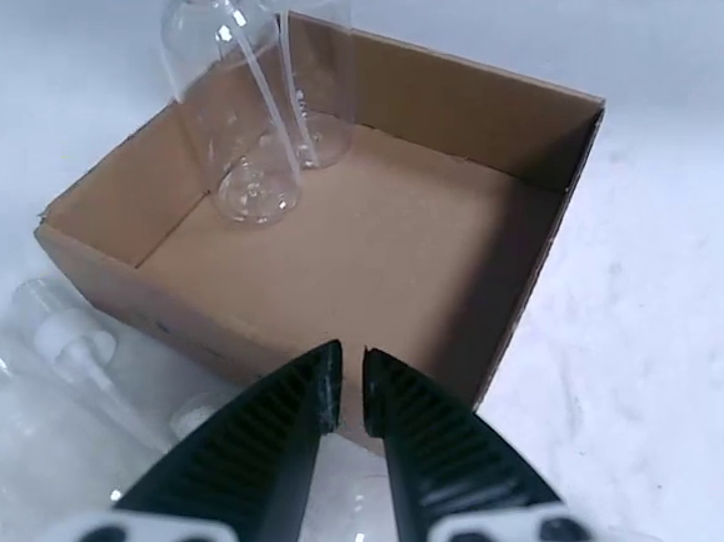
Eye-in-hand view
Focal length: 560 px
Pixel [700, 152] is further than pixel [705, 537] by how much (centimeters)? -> Approximately 9.7 centimetres.
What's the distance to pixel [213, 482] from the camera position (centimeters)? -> Approximately 8.8 centimetres.
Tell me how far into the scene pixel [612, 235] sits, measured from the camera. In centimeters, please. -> Approximately 25.0 centimetres.
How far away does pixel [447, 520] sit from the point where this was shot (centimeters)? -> Approximately 8.0 centimetres.
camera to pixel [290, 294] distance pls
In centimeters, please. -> Approximately 23.6 centimetres.
